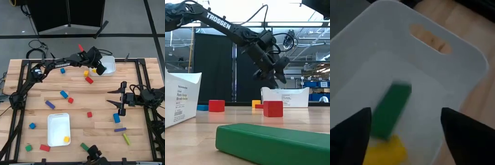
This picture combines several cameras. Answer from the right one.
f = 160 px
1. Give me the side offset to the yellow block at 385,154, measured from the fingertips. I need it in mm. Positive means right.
-19
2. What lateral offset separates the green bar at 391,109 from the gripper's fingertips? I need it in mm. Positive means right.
-13
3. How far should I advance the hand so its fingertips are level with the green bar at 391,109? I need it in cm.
6.7
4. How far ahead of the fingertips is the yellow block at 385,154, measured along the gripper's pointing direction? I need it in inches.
1.2
